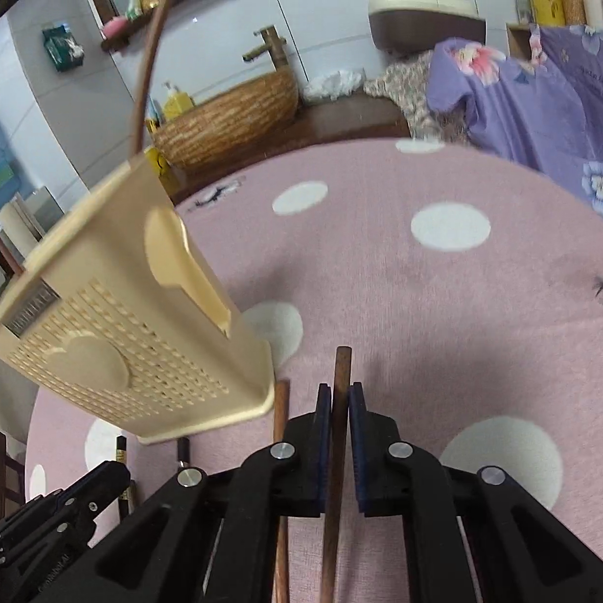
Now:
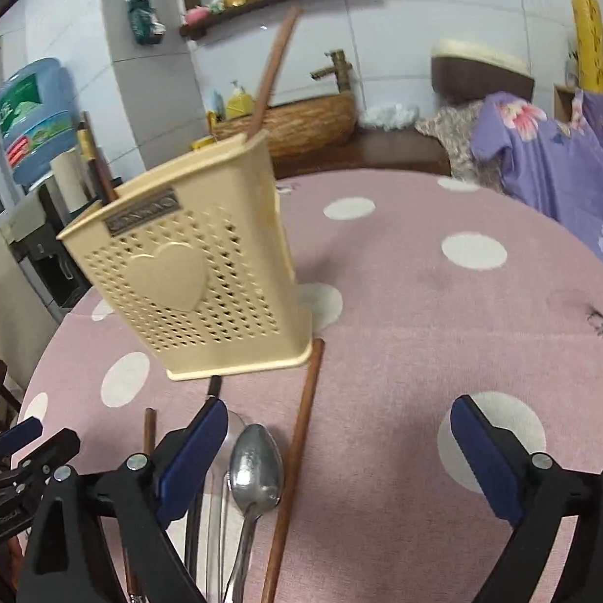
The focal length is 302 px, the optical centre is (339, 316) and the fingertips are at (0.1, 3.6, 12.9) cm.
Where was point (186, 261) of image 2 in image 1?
[94, 348]
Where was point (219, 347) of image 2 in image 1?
[173, 413]
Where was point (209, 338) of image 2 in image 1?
[159, 407]
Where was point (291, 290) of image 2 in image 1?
[227, 342]
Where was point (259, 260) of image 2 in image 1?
[167, 327]
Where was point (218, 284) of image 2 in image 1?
[138, 360]
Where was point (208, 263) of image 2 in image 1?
[116, 344]
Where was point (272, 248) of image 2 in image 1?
[178, 308]
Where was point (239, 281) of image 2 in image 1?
[157, 353]
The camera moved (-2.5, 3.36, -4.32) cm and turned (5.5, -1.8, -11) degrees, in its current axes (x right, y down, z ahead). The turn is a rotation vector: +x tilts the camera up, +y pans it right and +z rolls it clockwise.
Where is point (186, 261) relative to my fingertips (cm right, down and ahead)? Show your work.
Same point in image 1: (94, 348)
Lens distortion: too large to triangulate
Depth by eye ~ 14.8 cm
Right of the camera ~ -8.3 cm
Down from the camera ~ -3.0 cm
Offset = (right, down, depth) - fingertips = (-8.3, -3.0, 14.8) - (0.1, 3.6, 12.9) = (-8.4, -6.6, 1.9) cm
Between the fingers? no
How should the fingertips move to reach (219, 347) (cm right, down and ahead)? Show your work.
Same point in image 1: (173, 413)
Lens distortion: too large to triangulate
Depth by eye ~ 20.4 cm
Right of the camera ~ -8.6 cm
Down from the camera ~ 2.2 cm
Offset = (right, down, depth) - fingertips = (-8.6, 2.2, 20.4) - (0.1, 3.6, 12.9) = (-8.7, -1.4, 7.5) cm
Between the fingers? no
